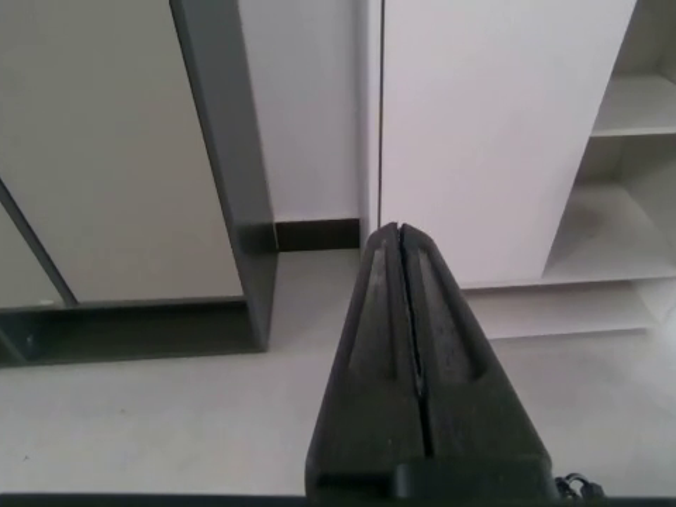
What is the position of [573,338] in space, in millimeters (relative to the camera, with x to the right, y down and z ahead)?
(409, 148, 768)

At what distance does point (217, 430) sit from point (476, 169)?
1.695 ft

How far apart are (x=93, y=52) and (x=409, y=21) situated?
0.302 m

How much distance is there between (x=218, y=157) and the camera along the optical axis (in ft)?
1.737

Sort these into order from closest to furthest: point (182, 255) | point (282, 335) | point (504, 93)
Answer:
point (504, 93) → point (182, 255) → point (282, 335)

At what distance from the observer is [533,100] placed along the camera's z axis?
488 millimetres

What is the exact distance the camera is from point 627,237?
73.0 cm

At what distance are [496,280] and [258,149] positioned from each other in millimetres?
447

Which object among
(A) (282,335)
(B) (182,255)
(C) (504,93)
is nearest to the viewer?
(C) (504,93)

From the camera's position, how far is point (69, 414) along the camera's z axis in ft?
2.335

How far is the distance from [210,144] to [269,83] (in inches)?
11.11

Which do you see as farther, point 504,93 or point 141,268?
point 141,268

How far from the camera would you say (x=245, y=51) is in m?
0.718

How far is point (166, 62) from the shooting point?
1.497 feet

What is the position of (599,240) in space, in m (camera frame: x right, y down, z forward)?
(0.430, -0.022, 0.730)

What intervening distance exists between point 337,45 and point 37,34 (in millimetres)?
407

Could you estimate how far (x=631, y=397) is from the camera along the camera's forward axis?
68.3 centimetres

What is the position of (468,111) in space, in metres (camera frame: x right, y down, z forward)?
(0.142, -0.154, 0.494)

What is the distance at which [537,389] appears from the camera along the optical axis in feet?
2.308

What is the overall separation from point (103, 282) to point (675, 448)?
846 mm

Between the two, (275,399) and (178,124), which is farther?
(275,399)

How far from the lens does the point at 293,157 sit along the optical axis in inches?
32.99

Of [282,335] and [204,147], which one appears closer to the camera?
[204,147]
